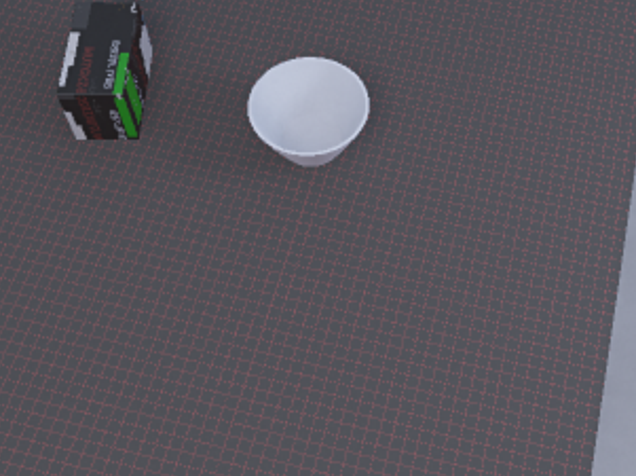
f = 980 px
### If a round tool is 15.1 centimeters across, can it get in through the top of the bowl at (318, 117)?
no

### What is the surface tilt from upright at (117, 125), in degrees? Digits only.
0

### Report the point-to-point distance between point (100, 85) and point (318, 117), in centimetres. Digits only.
18.8

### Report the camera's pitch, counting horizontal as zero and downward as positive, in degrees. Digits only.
61

